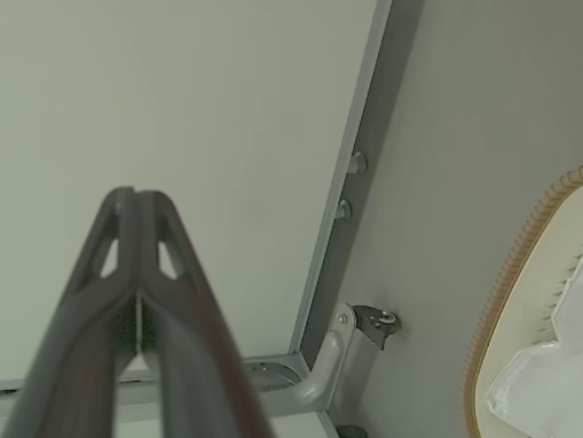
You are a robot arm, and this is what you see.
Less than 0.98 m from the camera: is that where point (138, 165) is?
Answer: Yep
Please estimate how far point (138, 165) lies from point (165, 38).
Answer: About 0.185 m
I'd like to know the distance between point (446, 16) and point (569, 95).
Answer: About 0.206 m
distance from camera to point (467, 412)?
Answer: About 0.554 m
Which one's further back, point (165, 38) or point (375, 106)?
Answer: Point (375, 106)
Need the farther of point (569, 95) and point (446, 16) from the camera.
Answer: Point (446, 16)
